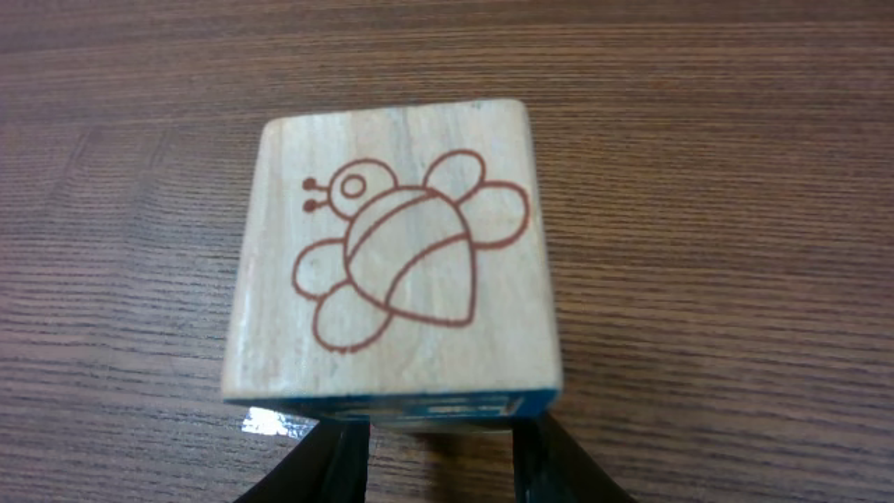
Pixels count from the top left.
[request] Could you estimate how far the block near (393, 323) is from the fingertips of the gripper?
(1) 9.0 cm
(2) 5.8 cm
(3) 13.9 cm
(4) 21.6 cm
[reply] 2
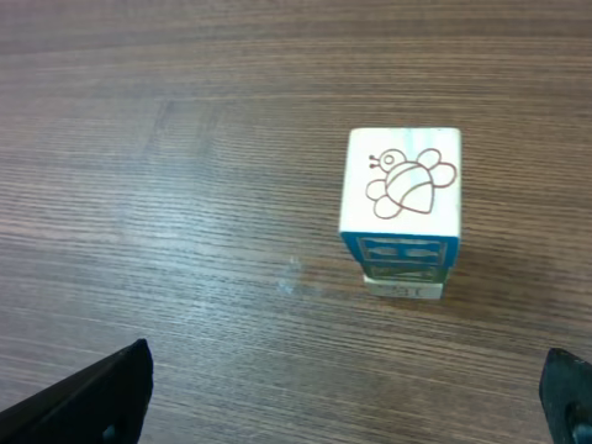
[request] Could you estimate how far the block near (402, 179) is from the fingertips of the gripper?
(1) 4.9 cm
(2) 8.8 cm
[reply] 1
